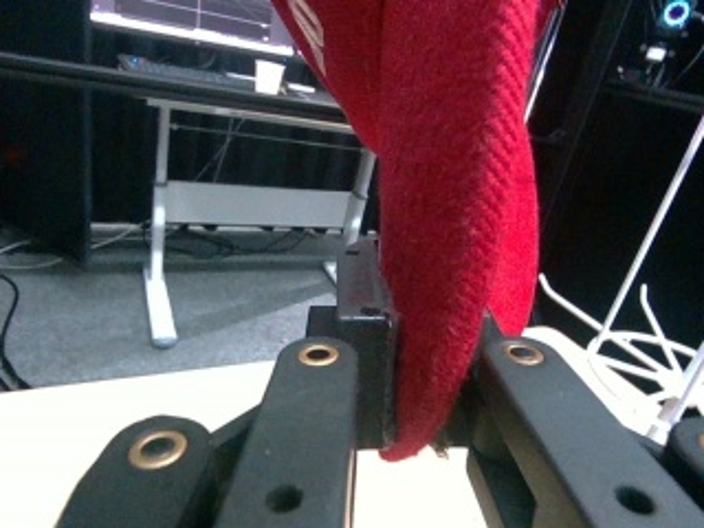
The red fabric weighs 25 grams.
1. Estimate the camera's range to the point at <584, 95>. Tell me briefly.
About 1.26 m from the camera.
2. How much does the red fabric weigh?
The red fabric weighs 25 grams.
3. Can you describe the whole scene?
A dark gripper holds a piece of red fabric above a pale surface. Behind it, a desk with metal legs stands on a grey floor against dark curtains, with a screen, a keyboard and a cup on top. A white stand with curved prongs is on the right.
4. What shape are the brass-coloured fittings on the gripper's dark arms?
Round, like rings
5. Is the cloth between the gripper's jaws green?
No, it's red.
